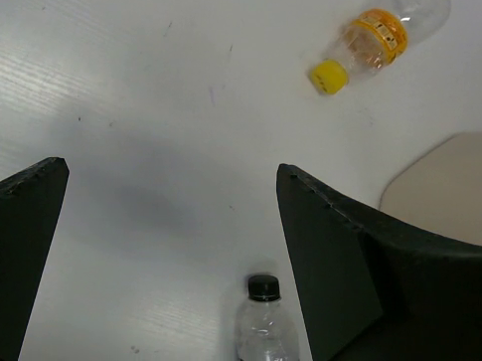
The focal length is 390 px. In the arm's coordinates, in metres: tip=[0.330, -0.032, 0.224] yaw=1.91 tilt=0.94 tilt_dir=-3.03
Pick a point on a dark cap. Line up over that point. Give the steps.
Dark cap: pixel (262, 285)
Where the gripper would land: (108, 147)
Offset right in the image ~ 0.143 m
Offset up in the image ~ -0.129 m
Image right, in the arm's axes = (cos(yaw), sin(yaw)) = (cos(1.91), sin(1.91)) = (-0.333, 0.943)
Image up, in the arm's axes = (-sin(yaw), cos(yaw)) = (-0.943, -0.333)
Move = offset right * image right + offset up * image up = 0.143 * (-0.333, 0.943) + (-0.129) * (-0.943, -0.333) = (0.074, 0.178) m
Target = tip + move = (0.330, -0.032) + (0.074, 0.178) = (0.404, 0.146) m
Length of the move = sqrt(0.074**2 + 0.178**2) = 0.193 m
Already lined up (within 0.02 m)? 0.193 >= 0.02, so no
